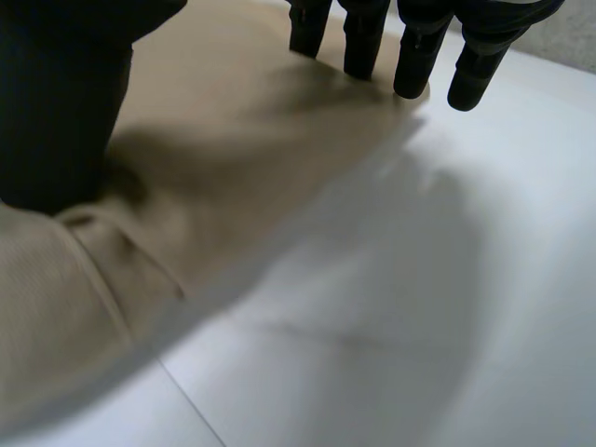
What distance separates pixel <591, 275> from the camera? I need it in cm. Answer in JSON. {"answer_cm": 14.7}
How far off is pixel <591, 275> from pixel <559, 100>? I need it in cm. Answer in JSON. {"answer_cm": 24.4}
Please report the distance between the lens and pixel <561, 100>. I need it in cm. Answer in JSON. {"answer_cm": 32.1}
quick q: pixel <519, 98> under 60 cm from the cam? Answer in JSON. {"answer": true}
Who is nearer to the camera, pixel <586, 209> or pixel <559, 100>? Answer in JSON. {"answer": "pixel <586, 209>"}
